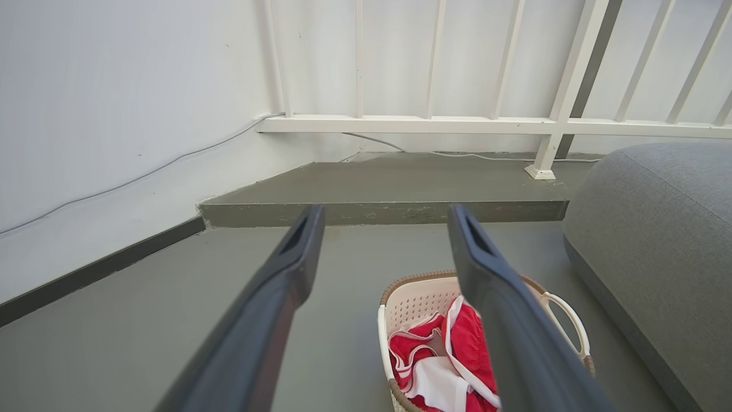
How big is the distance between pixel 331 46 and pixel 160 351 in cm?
83.6

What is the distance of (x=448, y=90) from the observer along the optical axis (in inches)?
40.26

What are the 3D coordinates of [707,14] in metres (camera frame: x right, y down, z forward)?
(0.947, -0.530, 0.738)

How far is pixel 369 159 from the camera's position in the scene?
40.97 inches

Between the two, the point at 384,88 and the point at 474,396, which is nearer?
the point at 474,396

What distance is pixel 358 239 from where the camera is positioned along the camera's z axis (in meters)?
0.805

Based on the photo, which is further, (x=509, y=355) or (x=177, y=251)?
(x=177, y=251)

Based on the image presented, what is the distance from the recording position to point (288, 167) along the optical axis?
0.957m

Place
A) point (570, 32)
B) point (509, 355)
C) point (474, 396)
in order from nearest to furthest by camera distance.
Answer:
point (509, 355) → point (474, 396) → point (570, 32)

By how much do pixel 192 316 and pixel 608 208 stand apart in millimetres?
825

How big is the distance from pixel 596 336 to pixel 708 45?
0.871 meters

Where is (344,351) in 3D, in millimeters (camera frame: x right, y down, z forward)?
(-39, 263, 558)

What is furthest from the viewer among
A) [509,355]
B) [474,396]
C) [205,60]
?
[205,60]

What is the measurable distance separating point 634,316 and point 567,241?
205mm

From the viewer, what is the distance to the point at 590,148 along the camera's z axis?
1.091 metres

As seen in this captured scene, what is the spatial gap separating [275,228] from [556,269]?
71.9 cm

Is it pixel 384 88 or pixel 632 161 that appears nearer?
pixel 632 161

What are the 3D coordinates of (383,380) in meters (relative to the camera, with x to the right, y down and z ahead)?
(0.029, 0.293, 0.516)

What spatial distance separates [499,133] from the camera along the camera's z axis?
33.55 inches

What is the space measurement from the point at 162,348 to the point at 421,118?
2.547 feet

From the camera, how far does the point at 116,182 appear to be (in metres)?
0.636

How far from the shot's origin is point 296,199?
2.722ft

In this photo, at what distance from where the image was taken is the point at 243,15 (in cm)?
67.5
